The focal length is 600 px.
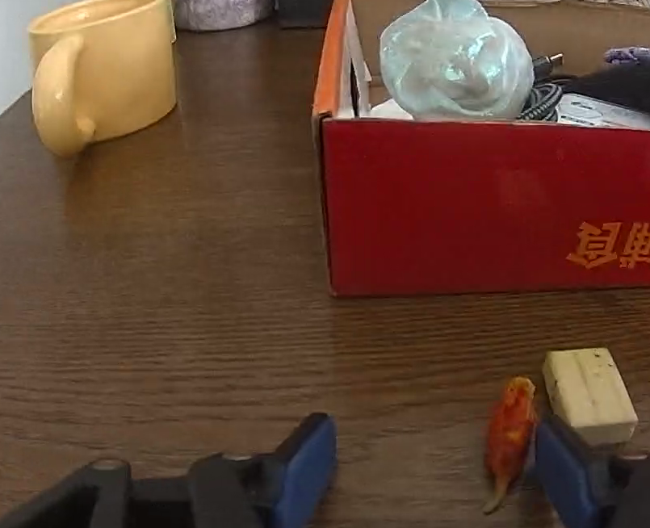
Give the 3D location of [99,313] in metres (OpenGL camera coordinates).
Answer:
(-0.090, -0.019, -0.227)

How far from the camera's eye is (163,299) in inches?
9.07

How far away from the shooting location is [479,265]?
20.9 cm

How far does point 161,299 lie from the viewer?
0.231 meters

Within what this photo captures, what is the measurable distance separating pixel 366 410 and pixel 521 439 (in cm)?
5.0

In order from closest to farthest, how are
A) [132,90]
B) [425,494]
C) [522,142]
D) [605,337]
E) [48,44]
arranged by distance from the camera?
[425,494] → [522,142] → [605,337] → [48,44] → [132,90]

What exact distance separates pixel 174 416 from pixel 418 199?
0.345 ft

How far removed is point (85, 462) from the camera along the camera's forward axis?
17.1cm

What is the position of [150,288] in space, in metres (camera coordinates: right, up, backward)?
(-0.071, -0.009, -0.237)

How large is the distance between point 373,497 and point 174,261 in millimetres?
137

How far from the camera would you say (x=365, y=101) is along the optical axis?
0.357 metres

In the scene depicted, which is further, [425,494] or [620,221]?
[620,221]

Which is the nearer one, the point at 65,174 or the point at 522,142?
the point at 522,142

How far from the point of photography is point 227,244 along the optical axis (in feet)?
0.846

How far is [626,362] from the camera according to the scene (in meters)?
0.186

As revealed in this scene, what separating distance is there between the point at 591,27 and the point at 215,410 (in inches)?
13.63

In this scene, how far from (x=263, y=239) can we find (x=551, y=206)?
0.403ft

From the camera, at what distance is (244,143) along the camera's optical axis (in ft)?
1.112

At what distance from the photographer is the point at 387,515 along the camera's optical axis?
151mm

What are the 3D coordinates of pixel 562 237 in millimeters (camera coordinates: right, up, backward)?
(82, 10, -199)

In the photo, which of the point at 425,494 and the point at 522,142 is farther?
the point at 522,142

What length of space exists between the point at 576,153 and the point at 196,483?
14.9 cm

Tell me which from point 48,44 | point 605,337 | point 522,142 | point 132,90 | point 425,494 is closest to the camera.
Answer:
point 425,494
